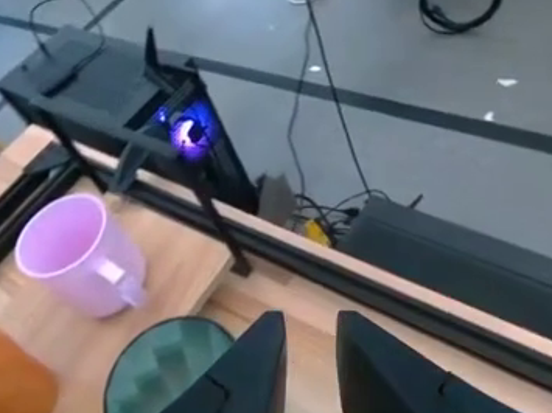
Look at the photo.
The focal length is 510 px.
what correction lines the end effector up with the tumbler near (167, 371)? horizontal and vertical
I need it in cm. left 7.4, then down 12.8
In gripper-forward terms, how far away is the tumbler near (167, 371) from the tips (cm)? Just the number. 16.9
